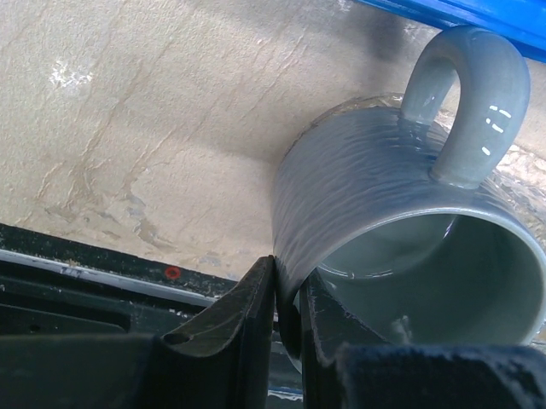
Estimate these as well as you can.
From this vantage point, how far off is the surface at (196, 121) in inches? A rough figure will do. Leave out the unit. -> 7
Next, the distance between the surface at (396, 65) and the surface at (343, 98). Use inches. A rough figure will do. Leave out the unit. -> 1
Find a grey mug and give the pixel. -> (367, 195)
